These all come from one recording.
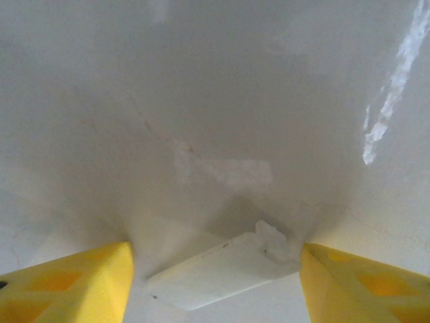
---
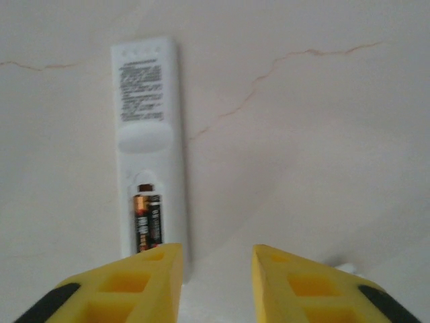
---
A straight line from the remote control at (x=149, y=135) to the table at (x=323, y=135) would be 0.123 metres long.
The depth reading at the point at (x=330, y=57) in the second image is 0.185 metres.
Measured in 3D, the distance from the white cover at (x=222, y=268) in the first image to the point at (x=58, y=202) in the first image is 0.057 metres.
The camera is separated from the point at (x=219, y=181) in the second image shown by 0.197 metres.
